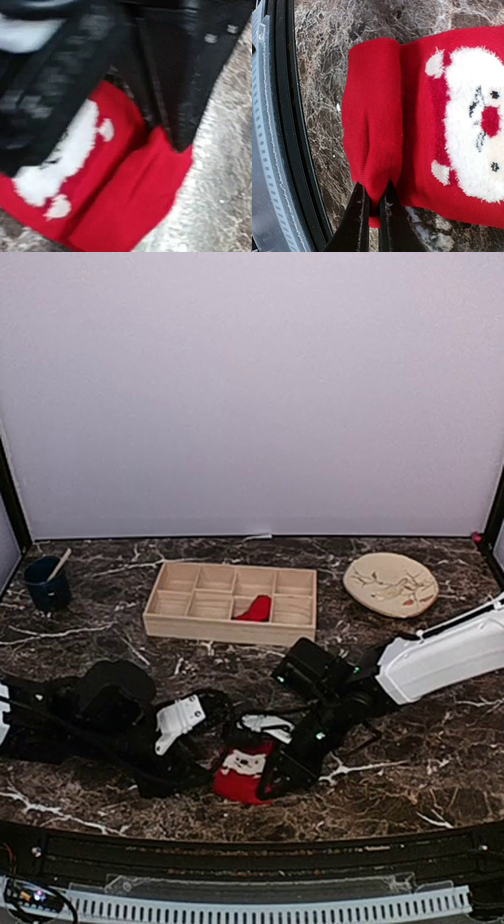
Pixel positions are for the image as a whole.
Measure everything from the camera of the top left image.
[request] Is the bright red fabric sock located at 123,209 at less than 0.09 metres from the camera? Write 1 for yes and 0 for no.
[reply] 0
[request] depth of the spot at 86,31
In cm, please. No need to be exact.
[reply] 7
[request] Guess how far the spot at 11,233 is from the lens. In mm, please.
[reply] 151
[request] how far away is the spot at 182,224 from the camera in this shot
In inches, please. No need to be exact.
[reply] 7
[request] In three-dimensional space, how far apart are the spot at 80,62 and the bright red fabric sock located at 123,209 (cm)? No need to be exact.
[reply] 9
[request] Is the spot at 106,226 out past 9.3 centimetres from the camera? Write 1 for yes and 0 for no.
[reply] 1
